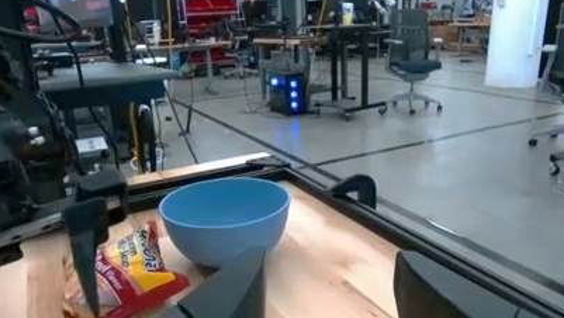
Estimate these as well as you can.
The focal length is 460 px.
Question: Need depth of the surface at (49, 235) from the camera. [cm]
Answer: Looks like 62.5 centimetres.

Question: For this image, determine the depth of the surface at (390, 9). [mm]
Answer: Maybe 5794 millimetres.

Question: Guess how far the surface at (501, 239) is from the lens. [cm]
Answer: Looks like 243.5 centimetres.

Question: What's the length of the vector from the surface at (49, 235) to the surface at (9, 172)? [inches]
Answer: About 14.5 inches, straight-line.

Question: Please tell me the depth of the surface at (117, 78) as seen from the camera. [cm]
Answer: I'd estimate 125.2 centimetres.

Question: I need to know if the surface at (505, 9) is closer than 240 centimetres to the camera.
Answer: Nope

